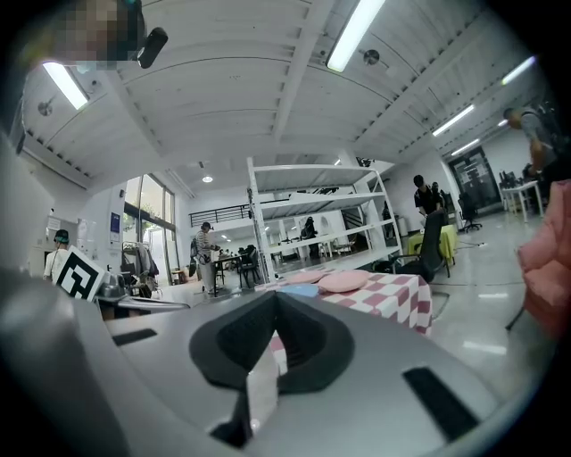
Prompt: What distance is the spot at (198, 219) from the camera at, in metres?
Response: About 6.368 m from the camera.

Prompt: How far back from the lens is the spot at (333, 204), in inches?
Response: Looks like 70.9 in.

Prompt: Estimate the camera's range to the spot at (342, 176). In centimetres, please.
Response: It's about 187.4 cm away.

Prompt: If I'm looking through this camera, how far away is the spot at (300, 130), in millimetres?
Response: Looks like 2103 mm.

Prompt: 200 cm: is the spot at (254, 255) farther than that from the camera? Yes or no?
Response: Yes

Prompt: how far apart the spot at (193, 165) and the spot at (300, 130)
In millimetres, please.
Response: Approximately 4551 mm.

